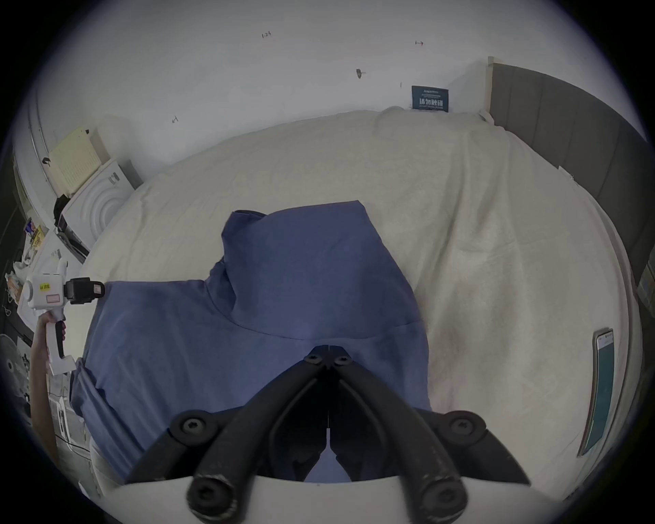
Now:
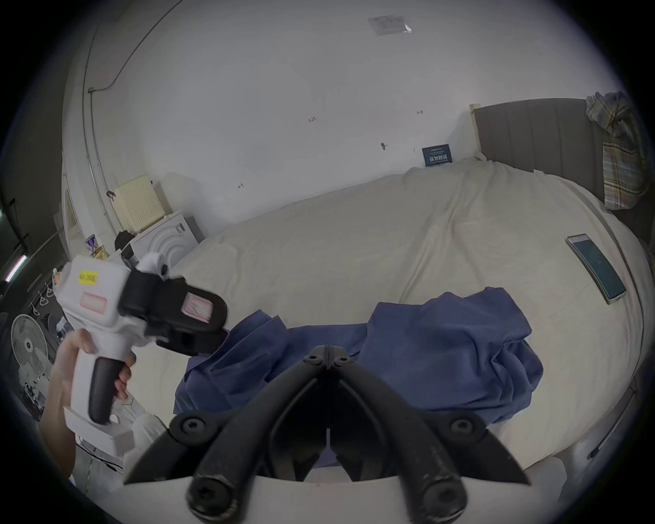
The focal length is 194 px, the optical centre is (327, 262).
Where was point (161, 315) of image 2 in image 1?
moved
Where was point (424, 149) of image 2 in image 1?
[414, 88]
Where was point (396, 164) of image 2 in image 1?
[373, 99]
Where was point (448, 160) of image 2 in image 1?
[444, 108]
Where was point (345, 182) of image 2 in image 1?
[301, 112]
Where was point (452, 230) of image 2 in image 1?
[444, 268]
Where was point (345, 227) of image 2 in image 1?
[256, 198]
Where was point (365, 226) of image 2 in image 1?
[282, 205]
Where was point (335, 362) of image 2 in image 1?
on the gripper
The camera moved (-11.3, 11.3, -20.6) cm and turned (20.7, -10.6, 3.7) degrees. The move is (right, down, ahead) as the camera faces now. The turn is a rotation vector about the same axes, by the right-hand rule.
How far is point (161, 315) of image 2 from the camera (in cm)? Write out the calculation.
Same point in image 1: it moved, so can't triangulate
Estimated depth ~ 12.6 cm
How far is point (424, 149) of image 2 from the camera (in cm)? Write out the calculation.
Same point in image 1: (414, 88)
Lens distortion: too large to triangulate
Estimated depth ~ 92.0 cm
